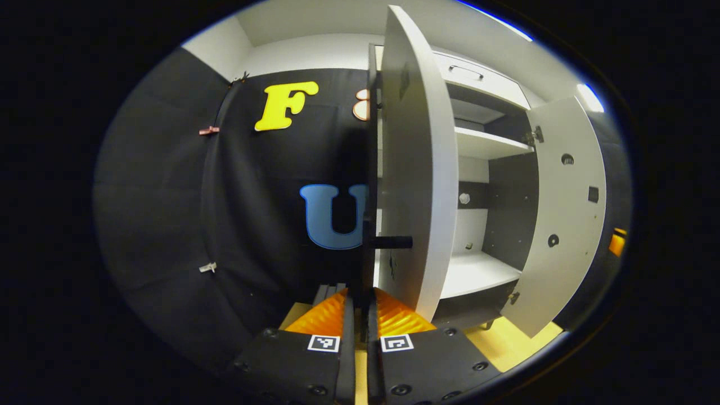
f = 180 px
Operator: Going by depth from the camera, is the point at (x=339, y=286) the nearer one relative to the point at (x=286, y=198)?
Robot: yes
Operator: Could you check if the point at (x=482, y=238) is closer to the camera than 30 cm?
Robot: no
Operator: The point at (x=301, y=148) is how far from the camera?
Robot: 72 cm or so.
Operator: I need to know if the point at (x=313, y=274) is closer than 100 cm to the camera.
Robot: yes
